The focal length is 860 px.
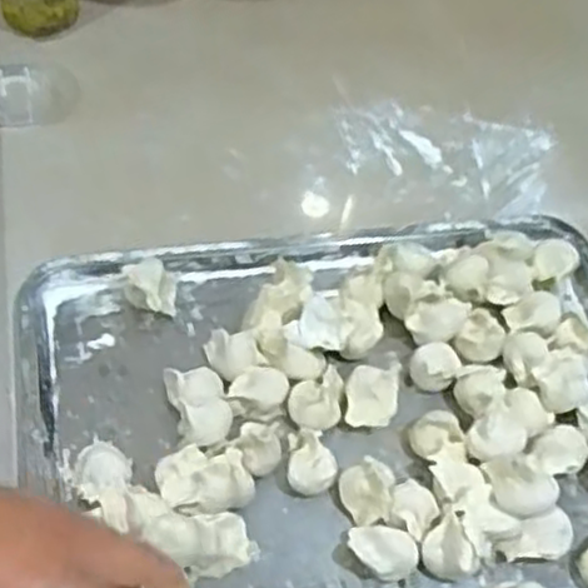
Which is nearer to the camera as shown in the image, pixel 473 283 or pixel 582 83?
pixel 473 283

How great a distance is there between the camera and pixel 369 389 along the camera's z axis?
599 mm

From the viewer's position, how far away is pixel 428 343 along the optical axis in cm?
62.5

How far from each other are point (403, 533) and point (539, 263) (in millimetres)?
247

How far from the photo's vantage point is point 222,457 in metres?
0.545

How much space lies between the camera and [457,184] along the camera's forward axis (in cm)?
75.0

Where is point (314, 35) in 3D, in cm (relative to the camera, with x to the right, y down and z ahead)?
(1.3, -22.9, 84.5)

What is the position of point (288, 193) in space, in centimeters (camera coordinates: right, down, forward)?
(-0.8, -7.8, 72.7)

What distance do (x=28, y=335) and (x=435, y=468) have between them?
0.293 meters

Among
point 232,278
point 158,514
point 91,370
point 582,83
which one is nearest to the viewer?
point 158,514

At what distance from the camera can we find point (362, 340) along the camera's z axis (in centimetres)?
61.8

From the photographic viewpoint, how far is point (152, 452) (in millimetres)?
572

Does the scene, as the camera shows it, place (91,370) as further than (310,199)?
No

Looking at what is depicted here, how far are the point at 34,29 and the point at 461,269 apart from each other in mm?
419

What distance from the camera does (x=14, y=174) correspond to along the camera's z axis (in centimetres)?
68.5

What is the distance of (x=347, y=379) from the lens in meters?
0.607

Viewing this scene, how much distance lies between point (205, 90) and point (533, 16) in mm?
310

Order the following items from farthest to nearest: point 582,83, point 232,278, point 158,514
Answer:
point 582,83, point 232,278, point 158,514

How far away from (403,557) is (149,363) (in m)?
0.219

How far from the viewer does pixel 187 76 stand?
2.579 feet

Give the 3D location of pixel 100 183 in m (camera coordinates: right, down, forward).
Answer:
(-0.156, -0.087, 0.695)

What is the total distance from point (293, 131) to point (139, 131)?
129mm
